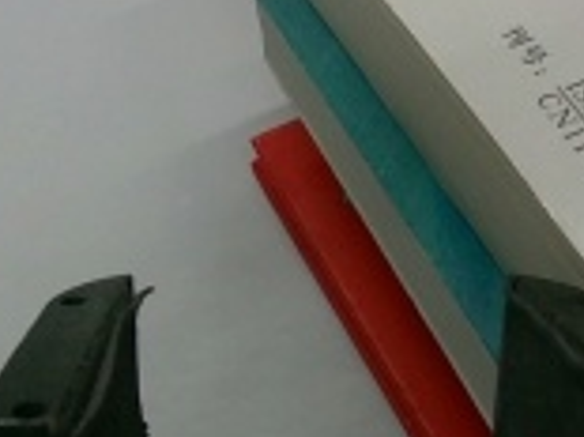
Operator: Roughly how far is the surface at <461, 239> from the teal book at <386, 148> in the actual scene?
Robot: 20 mm
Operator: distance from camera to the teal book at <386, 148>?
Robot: 132 mm
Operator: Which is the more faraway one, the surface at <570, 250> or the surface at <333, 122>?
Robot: the surface at <333, 122>
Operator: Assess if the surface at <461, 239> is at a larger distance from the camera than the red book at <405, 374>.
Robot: no
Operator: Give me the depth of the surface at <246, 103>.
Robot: 201 mm
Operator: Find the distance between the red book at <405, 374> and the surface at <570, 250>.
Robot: 61 mm
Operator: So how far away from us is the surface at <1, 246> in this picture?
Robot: 185 mm
